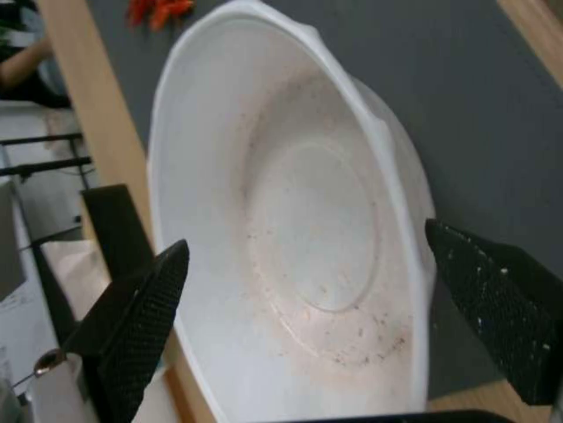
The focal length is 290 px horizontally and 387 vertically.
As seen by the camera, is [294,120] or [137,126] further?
[137,126]

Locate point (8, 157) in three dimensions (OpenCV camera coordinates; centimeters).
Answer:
(-222.2, -32.9, 230.1)

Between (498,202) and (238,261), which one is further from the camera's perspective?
(238,261)

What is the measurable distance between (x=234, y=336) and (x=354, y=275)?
12.0 centimetres

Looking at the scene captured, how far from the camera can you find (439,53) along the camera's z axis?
0.584 ft

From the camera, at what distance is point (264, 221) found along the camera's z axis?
0.282 m

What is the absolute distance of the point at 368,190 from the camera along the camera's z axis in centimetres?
21.3

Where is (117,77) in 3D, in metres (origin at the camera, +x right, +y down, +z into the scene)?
(-0.304, -0.186, 0.526)

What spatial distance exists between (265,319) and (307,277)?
0.178ft

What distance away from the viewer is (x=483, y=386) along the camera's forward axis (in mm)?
185

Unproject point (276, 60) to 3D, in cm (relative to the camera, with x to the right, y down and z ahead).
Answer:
(-0.3, -8.0, 20.2)

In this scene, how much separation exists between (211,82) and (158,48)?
25.3cm

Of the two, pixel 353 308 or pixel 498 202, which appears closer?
pixel 498 202

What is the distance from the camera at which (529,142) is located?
15.5 cm

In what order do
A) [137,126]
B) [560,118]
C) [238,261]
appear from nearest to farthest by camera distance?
[560,118]
[238,261]
[137,126]

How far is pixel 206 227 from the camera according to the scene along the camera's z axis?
0.271 metres

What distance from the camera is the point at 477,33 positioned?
164mm

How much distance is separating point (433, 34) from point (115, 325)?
0.205m

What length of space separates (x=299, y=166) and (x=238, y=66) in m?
0.080

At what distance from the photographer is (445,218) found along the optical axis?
0.616ft

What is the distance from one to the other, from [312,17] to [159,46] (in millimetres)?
266

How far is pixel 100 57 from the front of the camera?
1.911ft

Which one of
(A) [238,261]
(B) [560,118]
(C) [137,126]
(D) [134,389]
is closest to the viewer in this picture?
(D) [134,389]
